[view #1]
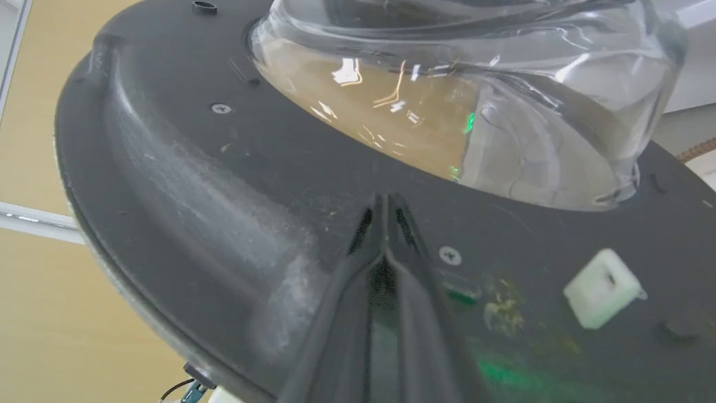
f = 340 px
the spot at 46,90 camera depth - 100.7 cm.
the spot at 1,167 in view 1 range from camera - 100.3 cm.
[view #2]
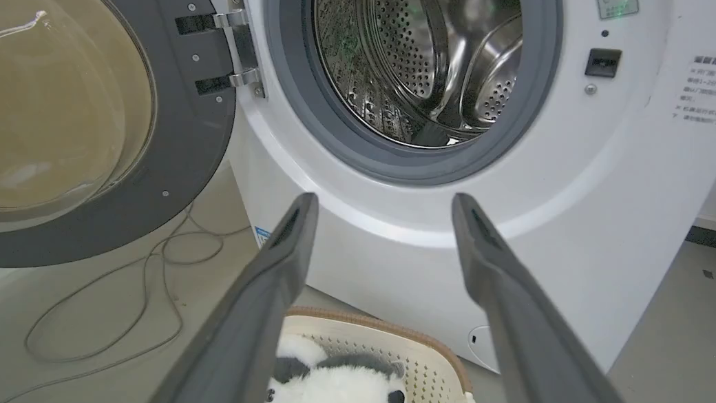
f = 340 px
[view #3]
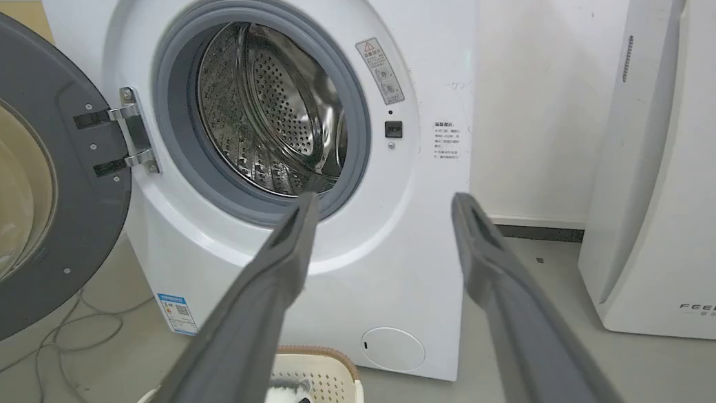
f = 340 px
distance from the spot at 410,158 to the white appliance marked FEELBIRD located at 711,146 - 43.6 cm.
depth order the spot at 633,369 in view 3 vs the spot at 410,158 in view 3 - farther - The spot at 633,369 in view 3.
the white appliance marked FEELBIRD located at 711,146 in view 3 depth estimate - 43.4 cm.
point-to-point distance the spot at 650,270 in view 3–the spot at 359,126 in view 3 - 57.4 cm.
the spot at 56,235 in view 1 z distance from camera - 110.3 cm.
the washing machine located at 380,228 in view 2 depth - 48.0 cm.
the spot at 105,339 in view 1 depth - 108.3 cm.
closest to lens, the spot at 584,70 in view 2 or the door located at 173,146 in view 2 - The spot at 584,70 in view 2.
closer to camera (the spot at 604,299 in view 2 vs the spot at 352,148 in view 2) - The spot at 604,299 in view 2.
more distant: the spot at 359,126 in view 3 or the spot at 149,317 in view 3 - The spot at 149,317 in view 3.
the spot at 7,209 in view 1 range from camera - 105.8 cm.
